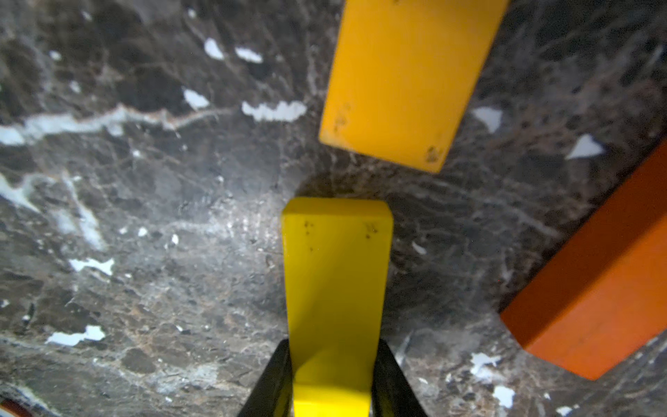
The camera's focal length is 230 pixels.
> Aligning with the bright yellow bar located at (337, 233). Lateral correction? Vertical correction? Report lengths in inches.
0.0 inches to the right, 2.2 inches up.
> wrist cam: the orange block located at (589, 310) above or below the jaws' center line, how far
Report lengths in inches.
1.4 inches up.
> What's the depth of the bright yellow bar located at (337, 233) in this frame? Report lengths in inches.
2.4 inches.
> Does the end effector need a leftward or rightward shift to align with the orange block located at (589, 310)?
Right.
